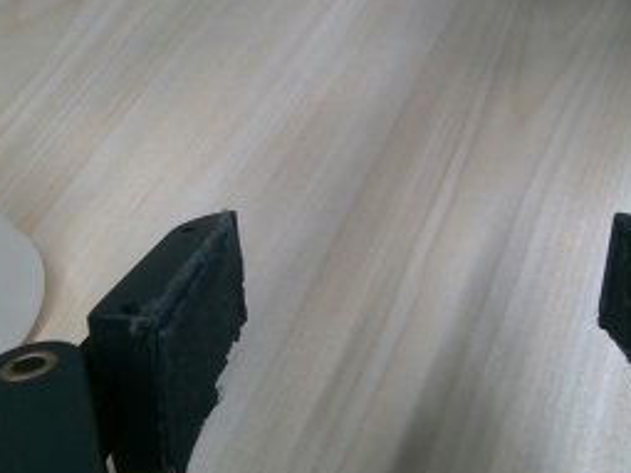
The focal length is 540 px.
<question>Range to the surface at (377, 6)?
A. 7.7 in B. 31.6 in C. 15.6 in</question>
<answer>A</answer>
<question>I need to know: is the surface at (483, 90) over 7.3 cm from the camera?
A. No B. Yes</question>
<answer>B</answer>
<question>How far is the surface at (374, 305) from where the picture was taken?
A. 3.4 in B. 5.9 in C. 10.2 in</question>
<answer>B</answer>
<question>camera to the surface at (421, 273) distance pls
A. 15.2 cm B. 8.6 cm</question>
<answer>A</answer>
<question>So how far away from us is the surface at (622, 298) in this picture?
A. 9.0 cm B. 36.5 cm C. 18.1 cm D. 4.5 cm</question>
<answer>A</answer>
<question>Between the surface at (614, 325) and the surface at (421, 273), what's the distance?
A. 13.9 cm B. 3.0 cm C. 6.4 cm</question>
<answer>C</answer>
